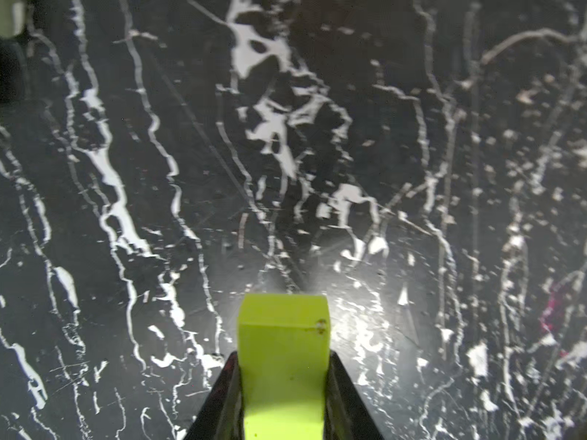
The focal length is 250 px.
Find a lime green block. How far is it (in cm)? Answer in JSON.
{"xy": [283, 323], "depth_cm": 7.0}
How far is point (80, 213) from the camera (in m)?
0.145
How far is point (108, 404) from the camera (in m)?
0.172
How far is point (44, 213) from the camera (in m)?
0.147
